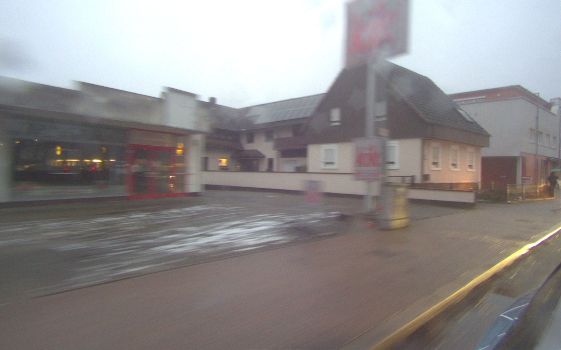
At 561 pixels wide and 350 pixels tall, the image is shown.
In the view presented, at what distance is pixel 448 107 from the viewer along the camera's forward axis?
1954 centimetres

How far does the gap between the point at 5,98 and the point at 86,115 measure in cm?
202

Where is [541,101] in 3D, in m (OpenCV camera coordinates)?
(30.70, -7.89, 33.58)

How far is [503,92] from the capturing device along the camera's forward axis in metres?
29.2

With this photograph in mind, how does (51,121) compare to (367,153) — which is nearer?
(367,153)

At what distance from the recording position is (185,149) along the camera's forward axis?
47.7ft

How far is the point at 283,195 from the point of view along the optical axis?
16449 millimetres

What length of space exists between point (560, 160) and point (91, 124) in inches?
1846

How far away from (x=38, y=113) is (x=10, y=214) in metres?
3.58

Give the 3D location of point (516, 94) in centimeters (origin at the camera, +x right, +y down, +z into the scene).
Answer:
(2225, -689, 2689)

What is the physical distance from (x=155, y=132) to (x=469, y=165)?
19971 mm

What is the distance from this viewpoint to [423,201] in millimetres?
13098

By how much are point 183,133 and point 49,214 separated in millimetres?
6868

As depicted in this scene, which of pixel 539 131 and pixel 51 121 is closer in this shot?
pixel 51 121

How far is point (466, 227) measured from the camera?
299 inches

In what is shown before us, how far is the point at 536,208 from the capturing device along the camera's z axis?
481 inches

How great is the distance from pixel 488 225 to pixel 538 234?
1.14m

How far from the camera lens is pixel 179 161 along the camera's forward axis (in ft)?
53.4

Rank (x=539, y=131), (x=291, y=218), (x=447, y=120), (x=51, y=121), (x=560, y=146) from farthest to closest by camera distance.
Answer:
(x=560, y=146), (x=539, y=131), (x=447, y=120), (x=51, y=121), (x=291, y=218)

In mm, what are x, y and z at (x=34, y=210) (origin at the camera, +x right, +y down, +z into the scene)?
(-7657, 1183, 9167)

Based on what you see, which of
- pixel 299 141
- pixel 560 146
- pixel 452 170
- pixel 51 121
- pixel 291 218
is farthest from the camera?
pixel 560 146

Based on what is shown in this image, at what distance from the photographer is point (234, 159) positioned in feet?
103
